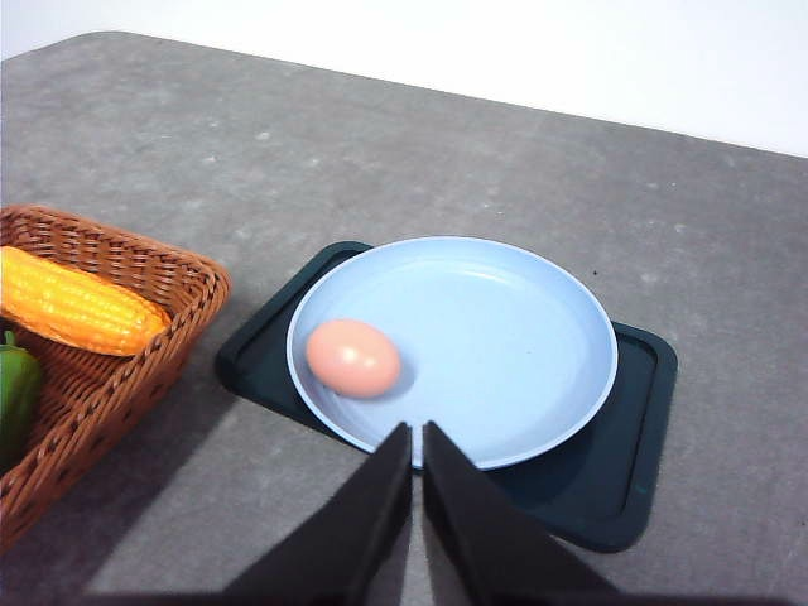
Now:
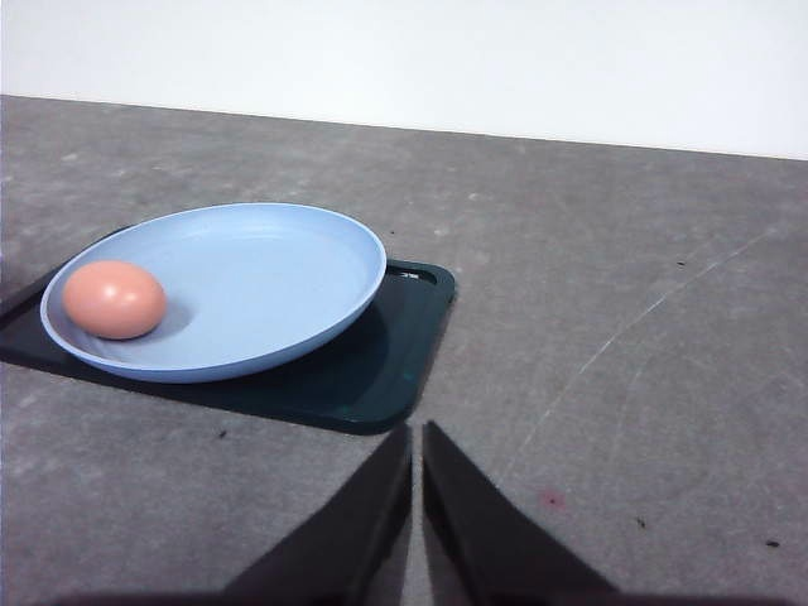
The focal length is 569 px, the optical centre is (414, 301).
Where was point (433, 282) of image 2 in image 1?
[653, 355]
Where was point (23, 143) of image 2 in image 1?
[216, 112]
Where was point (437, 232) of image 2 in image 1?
[645, 279]
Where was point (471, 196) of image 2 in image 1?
[678, 228]
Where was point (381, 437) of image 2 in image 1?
[616, 558]
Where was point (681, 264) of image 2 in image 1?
out of view
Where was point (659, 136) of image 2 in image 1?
out of view
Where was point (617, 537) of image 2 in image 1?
out of view
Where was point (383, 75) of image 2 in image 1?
[580, 59]
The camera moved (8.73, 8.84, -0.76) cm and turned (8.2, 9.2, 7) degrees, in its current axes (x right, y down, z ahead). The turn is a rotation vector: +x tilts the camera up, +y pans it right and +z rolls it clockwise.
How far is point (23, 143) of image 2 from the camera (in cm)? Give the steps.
Match in image 1: (216, 112)
Lens distortion: small
Without the rotation = (216, 112) rotated by (-8.2, -9.2, -7) degrees = (98, 220)
Shift in y = 220 - 143 = 77 px
Pixels from centre = 220 - 301 = -81 px
Depth = (focal length · move down - pixels from centre · move ahead) / shift = (569 · 8.84 - (-81) · (-0.76)) / 77 = (5029.96 - 61.56) / 77 = 4968.4 / 77 = 64.5 cm
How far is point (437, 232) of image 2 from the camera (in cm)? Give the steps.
Match in image 1: (645, 279)
Lens distortion: small
Without the rotation = (645, 279) rotated by (-8.2, -9.2, -7) degrees = (545, 338)
Shift in x = 545 - 437 = 108 px
Pixels from centre = 545 - 414 = 131 px
Depth = (focal length · move right - pixels from centre · move ahead) / shift = (569 · 8.73 - 131 · (-0.76)) / 108 = (4967.37 - (-99.56)) / 108 = 5066.93 / 108 = 46.9 cm
